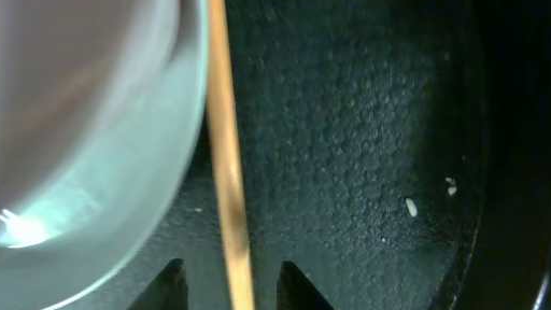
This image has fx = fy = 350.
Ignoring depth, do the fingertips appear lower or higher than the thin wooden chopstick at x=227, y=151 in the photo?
The fingertips are lower in the photo.
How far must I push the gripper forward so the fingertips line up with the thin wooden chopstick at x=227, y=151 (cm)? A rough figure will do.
In the pointing direction, the distance still to close between the jaws and the thin wooden chopstick at x=227, y=151 is 2cm.
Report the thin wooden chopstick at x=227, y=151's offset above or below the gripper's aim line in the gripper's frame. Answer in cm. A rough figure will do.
In the gripper frame, the vertical correction needed to align with the thin wooden chopstick at x=227, y=151 is 3cm up.
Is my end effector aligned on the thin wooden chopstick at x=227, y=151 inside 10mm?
no
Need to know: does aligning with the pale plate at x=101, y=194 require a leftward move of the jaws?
yes
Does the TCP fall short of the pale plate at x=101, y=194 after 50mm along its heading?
no
